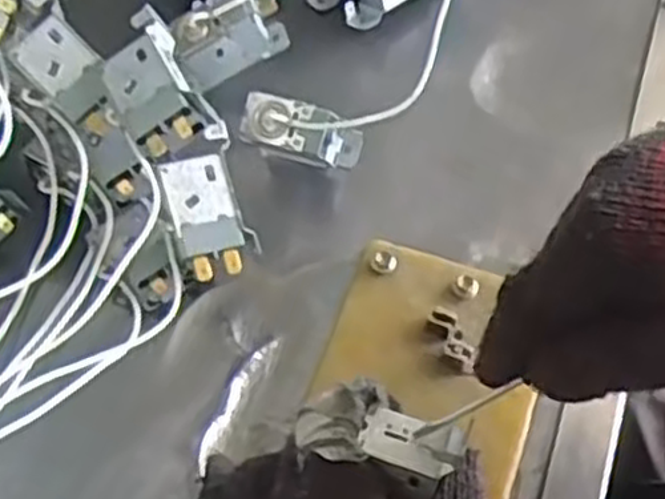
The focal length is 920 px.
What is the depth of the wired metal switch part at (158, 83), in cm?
41.7
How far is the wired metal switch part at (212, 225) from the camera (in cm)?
42.5
